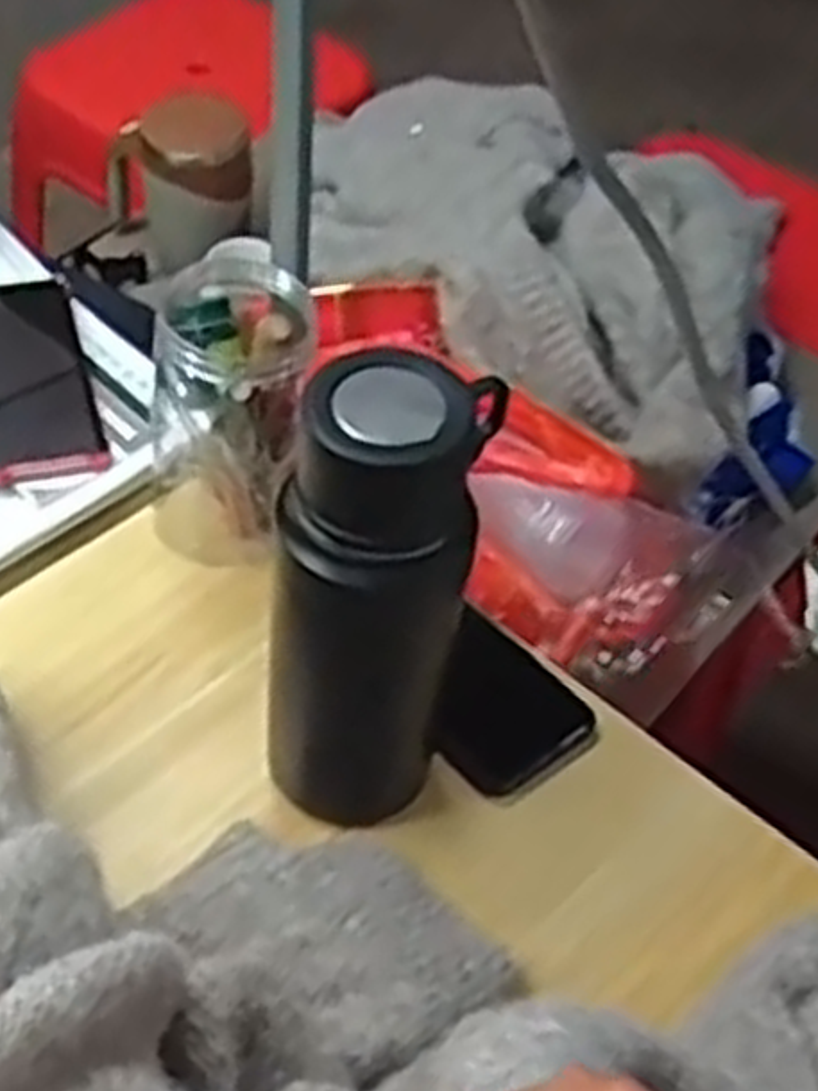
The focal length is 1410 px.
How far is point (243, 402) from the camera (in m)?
0.733
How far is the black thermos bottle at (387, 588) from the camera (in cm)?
62.3
